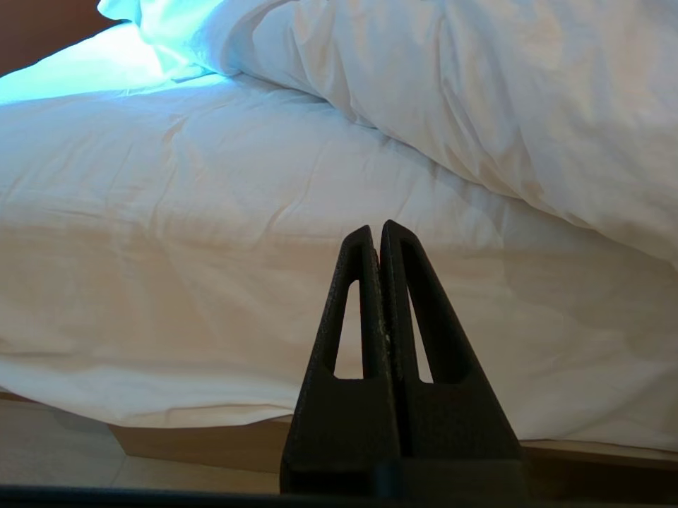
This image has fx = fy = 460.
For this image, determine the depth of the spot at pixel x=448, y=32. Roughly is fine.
The camera is 345 mm from the spot at pixel x=448, y=32.

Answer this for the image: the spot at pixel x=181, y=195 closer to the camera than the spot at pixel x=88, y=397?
Yes.

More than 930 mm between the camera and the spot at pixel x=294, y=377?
No.

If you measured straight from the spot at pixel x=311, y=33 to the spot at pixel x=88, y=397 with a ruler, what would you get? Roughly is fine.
They're about 457 mm apart.

